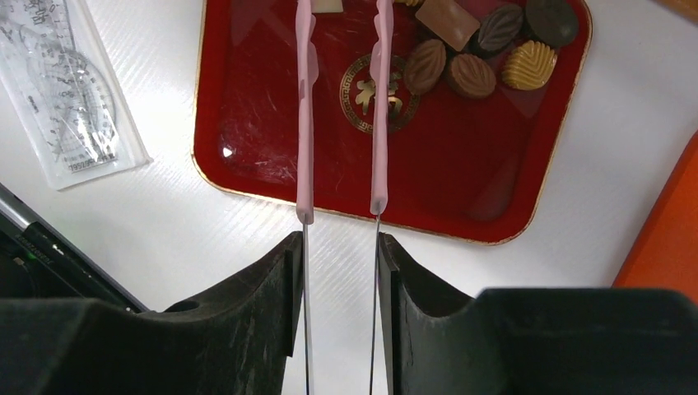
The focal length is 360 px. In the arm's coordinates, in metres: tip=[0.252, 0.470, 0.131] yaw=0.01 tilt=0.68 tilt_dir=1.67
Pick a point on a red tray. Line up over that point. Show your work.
Red tray: pixel (471, 147)
Spot straight below the gripper: (359, 190)
Error right in the picture: about 0.079 m
Error up in the picture: about 0.031 m
Picture right, in the arm's axes = (cos(yaw), sin(yaw)) = (cos(0.01), sin(0.01)) = (1.000, 0.010)
Picture up, in the arm's axes = (-sin(yaw), cos(yaw)) = (-0.010, 1.000)
Move = error right * picture right + error up * picture up = 0.079 * (1.000, 0.010) + 0.031 * (-0.010, 1.000) = (0.079, 0.032) m
New position = tip + move = (0.252, 0.470) + (0.079, 0.032) = (0.331, 0.502) m
Length of the move = sqrt(0.079^2 + 0.032^2) = 0.085 m
Lined up already (within 0.02 m)? 0.085 >= 0.02, so no
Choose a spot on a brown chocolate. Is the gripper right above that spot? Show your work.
Brown chocolate: pixel (425, 66)
Spot straight below the gripper: (359, 190)
Error right in the picture: about 0.043 m
Error up in the picture: about 0.085 m
Picture right, in the arm's axes = (cos(yaw), sin(yaw)) = (cos(0.01), sin(0.01)) = (1.000, 0.010)
Picture up, in the arm's axes = (-sin(yaw), cos(yaw)) = (-0.010, 1.000)
Move = error right * picture right + error up * picture up = 0.043 * (1.000, 0.010) + 0.085 * (-0.010, 1.000) = (0.042, 0.085) m
New position = tip + move = (0.252, 0.470) + (0.042, 0.085) = (0.294, 0.555) m
Length of the move = sqrt(0.042^2 + 0.085^2) = 0.095 m
Lined up (within 0.02 m)? 0.095 >= 0.02, so no
